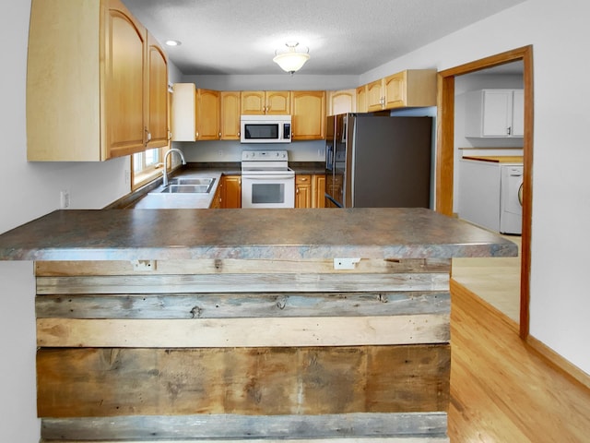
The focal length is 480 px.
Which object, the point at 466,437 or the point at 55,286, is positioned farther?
the point at 466,437

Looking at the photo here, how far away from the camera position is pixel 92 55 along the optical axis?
1663 millimetres

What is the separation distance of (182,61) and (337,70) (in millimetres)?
1997

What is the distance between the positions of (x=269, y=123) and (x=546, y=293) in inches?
165

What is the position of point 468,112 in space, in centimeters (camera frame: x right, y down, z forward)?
(260, -163, 711)

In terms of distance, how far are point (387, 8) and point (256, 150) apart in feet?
11.9

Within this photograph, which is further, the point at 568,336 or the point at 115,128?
the point at 568,336

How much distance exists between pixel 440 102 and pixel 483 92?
288cm

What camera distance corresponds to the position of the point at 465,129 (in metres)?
7.21

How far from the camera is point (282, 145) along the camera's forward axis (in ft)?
22.3

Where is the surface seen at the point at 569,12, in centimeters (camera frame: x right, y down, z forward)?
(151, -115, 261)

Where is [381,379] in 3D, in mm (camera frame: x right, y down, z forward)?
(313, 574, 1725)

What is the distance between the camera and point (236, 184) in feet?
20.0

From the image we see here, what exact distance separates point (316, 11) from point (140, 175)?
6.84 ft

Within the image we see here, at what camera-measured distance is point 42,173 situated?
1764 millimetres

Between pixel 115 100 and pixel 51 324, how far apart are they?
2.81 ft

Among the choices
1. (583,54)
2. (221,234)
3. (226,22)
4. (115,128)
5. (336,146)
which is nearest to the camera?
(221,234)

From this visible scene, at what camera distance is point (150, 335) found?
165cm

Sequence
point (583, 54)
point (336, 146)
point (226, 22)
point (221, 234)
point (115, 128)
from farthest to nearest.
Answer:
point (336, 146) → point (226, 22) → point (583, 54) → point (115, 128) → point (221, 234)

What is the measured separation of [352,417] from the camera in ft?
5.73

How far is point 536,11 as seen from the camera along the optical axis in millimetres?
2914

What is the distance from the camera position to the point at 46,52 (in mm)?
1647
